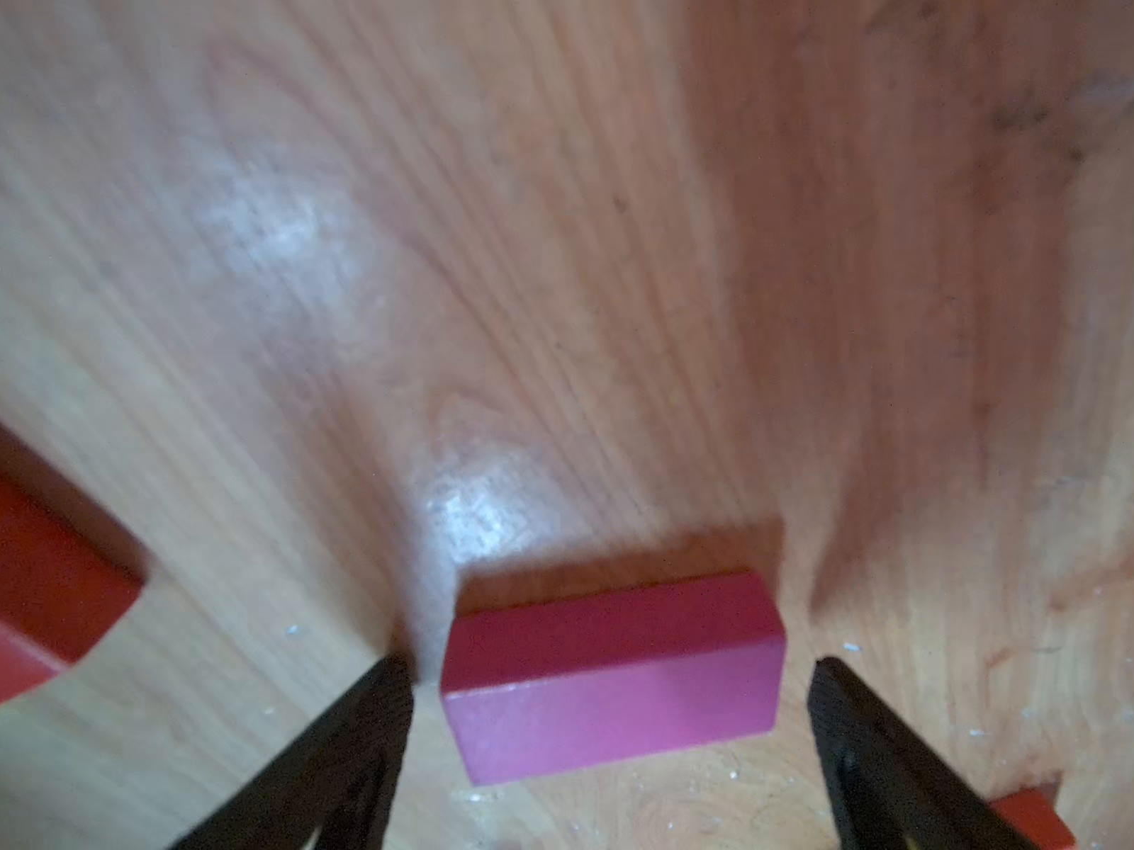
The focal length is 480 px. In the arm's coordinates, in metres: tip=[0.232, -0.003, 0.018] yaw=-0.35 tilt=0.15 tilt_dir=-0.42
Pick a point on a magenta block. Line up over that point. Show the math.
Magenta block: pixel (606, 677)
Spot straight below the gripper: (606, 681)
Error right in the picture: about -0.002 m
Error up in the picture: about 0.013 m
Picture right, in the arm's axes = (cos(yaw), sin(yaw)) = (cos(-0.35), sin(-0.35)) = (0.939, -0.343)
Picture up, in the arm's axes = (-sin(yaw), cos(yaw)) = (0.343, 0.939)
Move = error right * picture right + error up * picture up = -0.002 * (0.939, -0.343) + 0.013 * (0.343, 0.939) = (0.003, 0.013) m
New position = tip + move = (0.232, -0.003) + (0.003, 0.013) = (0.235, 0.010) m
Length of the move = sqrt(0.003^2 + 0.013^2) = 0.013 m
Already lined up (within 0.02 m)? 0.013 < 0.02, so yes
